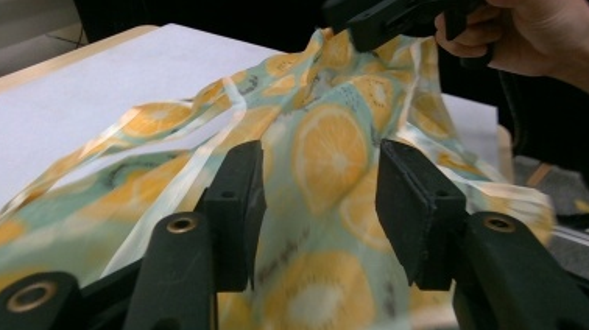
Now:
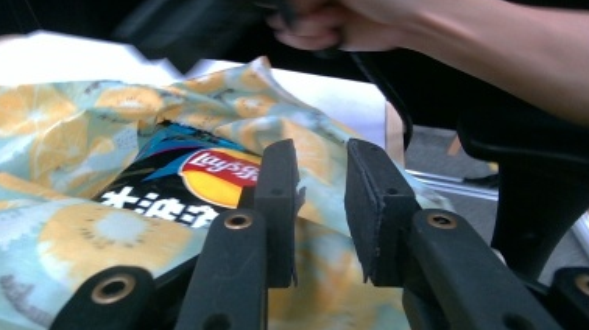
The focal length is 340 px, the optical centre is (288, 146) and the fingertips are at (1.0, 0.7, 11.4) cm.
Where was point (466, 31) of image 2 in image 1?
out of view
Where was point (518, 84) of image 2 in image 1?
out of view
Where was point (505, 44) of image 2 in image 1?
out of view
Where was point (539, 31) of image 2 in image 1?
out of view
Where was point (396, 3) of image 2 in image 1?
[564, 36]
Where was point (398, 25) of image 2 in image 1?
[556, 56]
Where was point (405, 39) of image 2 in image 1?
[558, 70]
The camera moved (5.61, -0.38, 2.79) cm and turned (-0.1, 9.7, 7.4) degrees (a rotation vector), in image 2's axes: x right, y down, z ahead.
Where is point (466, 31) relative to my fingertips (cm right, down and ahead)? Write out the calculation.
In image 1: out of view, so can't triangulate
Depth by eye ≈ 24.4 cm
Right of the camera = (x − centre x) × depth ÷ focal length = (466 − 288) × 24.4 ÷ 340 = 12.8 cm
Down from the camera = (y − centre y) × depth ÷ focal length = (31 − 146) × 24.4 ÷ 340 = -8.3 cm
From the fingertips = (right, down, depth) − fingertips = (12.8, -8.3, 24.4) − (1.0, 0.7, 11.4) = (11.8, -9.0, 13.0) cm
Would closing now pinch that exact spot? no
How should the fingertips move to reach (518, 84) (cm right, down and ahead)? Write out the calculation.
In image 1: out of view, so can't triangulate
Depth by eye ≈ 27.1 cm
Right of the camera ≈ 18.5 cm
Down from the camera ≈ -5.0 cm
From the fingertips = (right, down, depth) − fingertips = (18.5, -5.0, 27.1) − (1.0, 0.7, 11.4) = (17.5, -5.7, 15.7) cm
Would closing now pinch that exact spot? no
